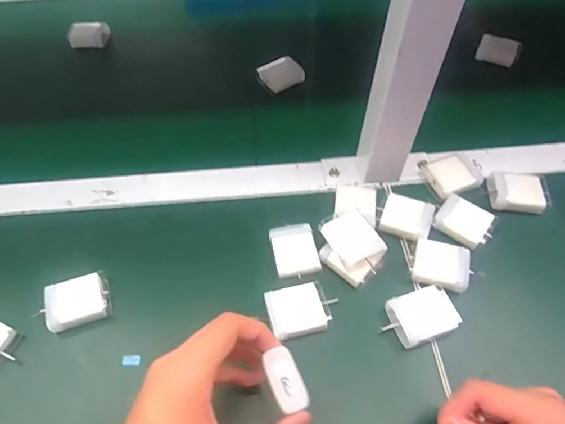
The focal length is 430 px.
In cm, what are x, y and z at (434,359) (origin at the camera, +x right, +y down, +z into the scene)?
(12.6, 12.3, 36.1)

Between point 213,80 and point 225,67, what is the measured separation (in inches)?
1.44

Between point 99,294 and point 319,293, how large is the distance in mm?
195

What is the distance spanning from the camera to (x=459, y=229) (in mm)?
414

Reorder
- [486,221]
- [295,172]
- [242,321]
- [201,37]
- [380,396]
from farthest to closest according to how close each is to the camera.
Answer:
[201,37] → [295,172] → [486,221] → [380,396] → [242,321]

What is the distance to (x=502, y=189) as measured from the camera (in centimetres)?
44.0

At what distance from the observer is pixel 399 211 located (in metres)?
0.427

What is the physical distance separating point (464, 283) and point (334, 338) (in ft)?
0.412

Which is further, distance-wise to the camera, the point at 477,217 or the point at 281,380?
the point at 477,217

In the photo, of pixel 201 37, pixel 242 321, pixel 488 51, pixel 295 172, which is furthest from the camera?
pixel 201 37

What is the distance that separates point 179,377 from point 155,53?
2.368 feet

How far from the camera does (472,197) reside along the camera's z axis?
0.445m

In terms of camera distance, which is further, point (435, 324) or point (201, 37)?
point (201, 37)

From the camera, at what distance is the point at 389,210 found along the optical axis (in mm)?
429

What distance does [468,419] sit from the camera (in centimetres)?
28.2

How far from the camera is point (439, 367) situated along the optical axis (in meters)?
0.358

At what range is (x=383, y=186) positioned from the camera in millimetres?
466

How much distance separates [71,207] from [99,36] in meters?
0.300

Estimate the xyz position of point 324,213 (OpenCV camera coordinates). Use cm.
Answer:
(4.2, 0.2, 43.8)

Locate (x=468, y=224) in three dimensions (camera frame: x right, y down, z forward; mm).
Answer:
(179, 12, 419)

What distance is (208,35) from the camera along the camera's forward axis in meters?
0.786

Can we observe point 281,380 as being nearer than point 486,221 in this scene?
Yes

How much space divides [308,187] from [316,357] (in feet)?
0.591
